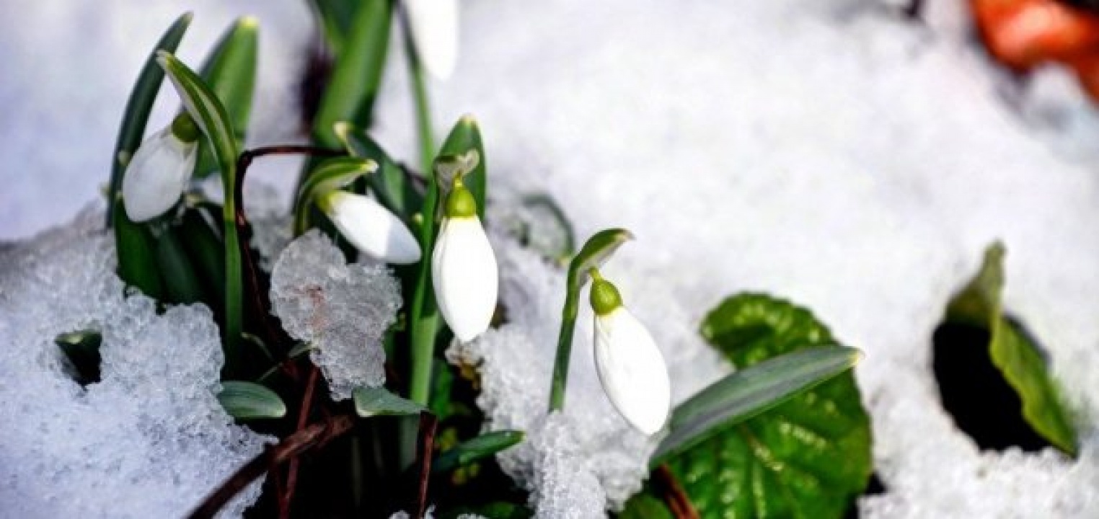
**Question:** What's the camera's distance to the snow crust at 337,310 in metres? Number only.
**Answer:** 0.277

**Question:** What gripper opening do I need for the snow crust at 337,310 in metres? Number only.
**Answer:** 0.017

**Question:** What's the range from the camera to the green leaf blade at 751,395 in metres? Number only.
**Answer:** 0.292

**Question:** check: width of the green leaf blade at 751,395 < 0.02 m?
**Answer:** yes

